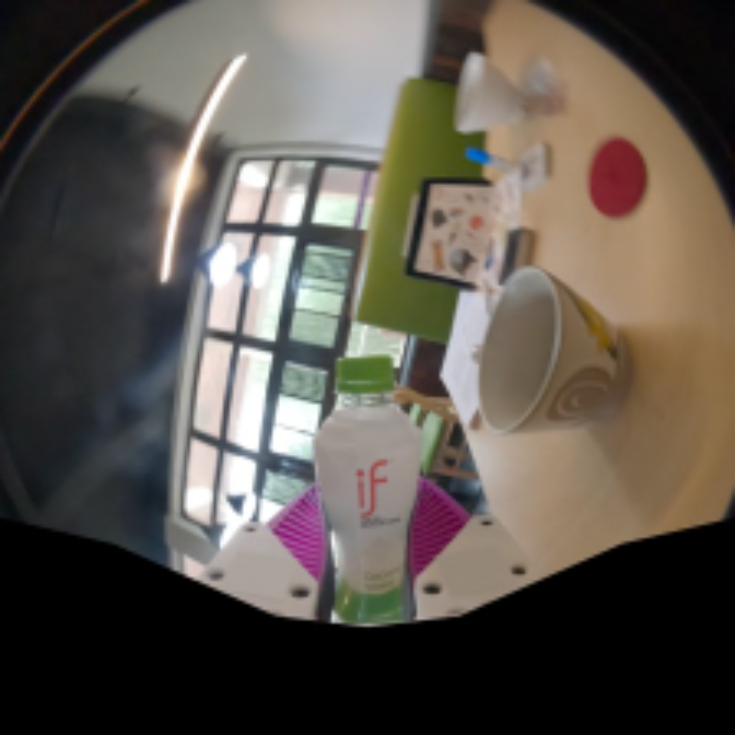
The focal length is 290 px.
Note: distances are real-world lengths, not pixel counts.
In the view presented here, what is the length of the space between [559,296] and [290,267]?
10.501 feet

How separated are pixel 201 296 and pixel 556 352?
360.2 centimetres

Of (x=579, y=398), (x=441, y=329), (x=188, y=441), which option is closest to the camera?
(x=579, y=398)

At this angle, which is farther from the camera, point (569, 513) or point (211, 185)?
point (211, 185)

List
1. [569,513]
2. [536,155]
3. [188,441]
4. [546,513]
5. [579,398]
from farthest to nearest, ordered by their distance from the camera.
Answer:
[188,441] → [536,155] → [546,513] → [569,513] → [579,398]

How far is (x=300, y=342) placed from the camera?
10.257 feet

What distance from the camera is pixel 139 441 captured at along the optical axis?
2.375 m

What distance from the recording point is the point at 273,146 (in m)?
2.399

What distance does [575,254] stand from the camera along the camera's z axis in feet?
0.676

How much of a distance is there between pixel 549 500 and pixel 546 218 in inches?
12.22

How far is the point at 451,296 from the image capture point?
110.7 centimetres

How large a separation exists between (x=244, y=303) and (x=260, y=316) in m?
0.267

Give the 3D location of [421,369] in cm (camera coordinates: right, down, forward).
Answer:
(54.5, 2.9, 288.8)

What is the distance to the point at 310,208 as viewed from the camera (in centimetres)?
285.8

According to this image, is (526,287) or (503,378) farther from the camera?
(503,378)

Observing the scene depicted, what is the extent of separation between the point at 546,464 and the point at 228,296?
3530 millimetres

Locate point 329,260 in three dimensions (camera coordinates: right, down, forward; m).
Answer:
(-0.414, -1.142, 2.956)

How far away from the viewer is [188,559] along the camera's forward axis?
305.1 cm

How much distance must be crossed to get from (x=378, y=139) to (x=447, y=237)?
2.505 metres

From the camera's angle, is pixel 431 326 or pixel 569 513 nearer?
pixel 569 513

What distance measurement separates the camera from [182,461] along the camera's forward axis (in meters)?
3.089

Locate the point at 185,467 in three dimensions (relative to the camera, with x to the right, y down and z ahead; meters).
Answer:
(-2.488, 1.382, 3.148)

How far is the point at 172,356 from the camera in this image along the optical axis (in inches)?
108.90
